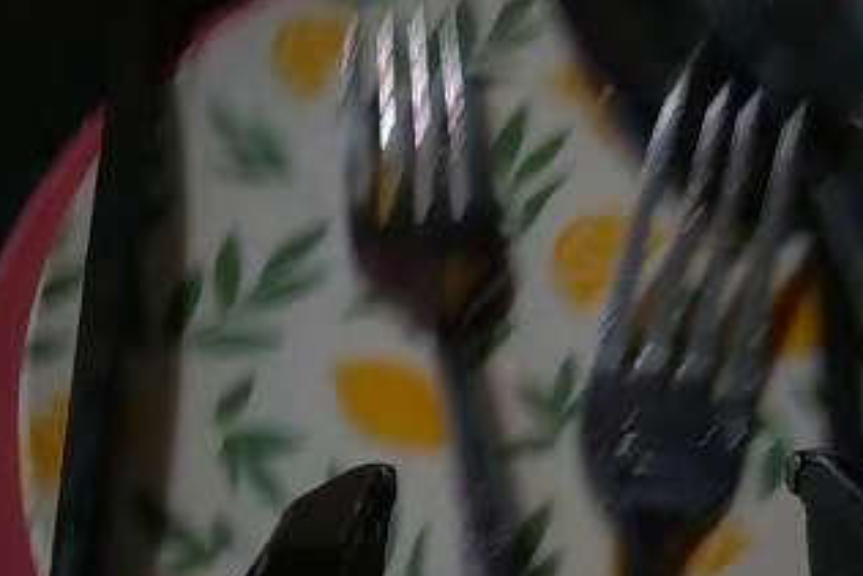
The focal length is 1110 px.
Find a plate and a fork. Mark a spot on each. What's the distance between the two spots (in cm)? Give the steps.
Plate: pixel (271, 380), depth: about 17.2 cm
Fork: pixel (678, 375), depth: about 17.0 cm
Difference in the image plane: about 6.3 cm
Depth difference = 17.2 - 17.0 = 0.2 cm
Straight-line distance = sqrt(difference in the image plane^2 + depth difference^2) = sqrt(6.3^2 + 0.2^2) = 6.3 cm
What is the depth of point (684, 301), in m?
0.176
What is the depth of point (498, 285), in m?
0.183
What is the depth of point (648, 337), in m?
0.173
